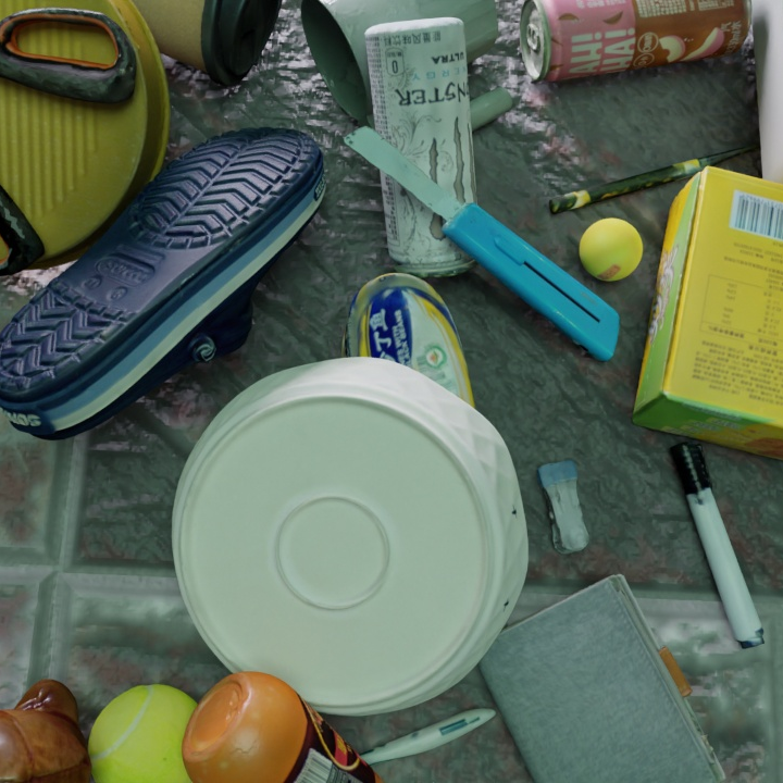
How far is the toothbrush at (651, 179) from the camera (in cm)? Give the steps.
Opposite edges: (549, 207), (757, 149)
True span parallel to the image plane ≈ 14.7 cm
Span in the image = √((757 − 549)² + (207 − 149)²) = 216 px
Focal length ≈ 1000 px
Depth = focal length × true span / span in the image = 1000 × 14.7 / 216 = 68.1 cm
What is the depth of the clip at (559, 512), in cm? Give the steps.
Opposite edges: (555, 462), (573, 553)
True span parallel to the image plane ≈ 5.7 cm
Span in the image = √((573 − 555)² + (553 − 462)²) = 93 px
Depth = focal length × true span / span in the image = 1000 × 5.7 / 93 = 61.3 cm
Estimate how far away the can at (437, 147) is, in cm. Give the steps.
Opposite edges: (413, 21), (437, 276)
True span parallel to the image plane ≈ 15.5 cm
Span in the image = √((437 − 413)² + (276 − 21)²) = 256 px
Depth = focal length × true span / span in the image = 1000 × 15.5 / 256 = 60.5 cm
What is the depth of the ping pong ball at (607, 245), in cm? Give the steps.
Opposite edges: (578, 249), (643, 249)
True span parallel to the image plane ≈ 4.2 cm
Span in the image = 643 − 578 = 65 px
Depth = focal length × true span / span in the image = 1000 × 4.2 / 65 = 64.6 cm
